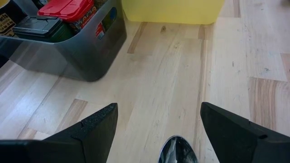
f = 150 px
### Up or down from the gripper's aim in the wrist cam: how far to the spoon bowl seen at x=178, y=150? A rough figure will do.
down 4 centimeters

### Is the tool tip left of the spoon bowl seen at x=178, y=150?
yes

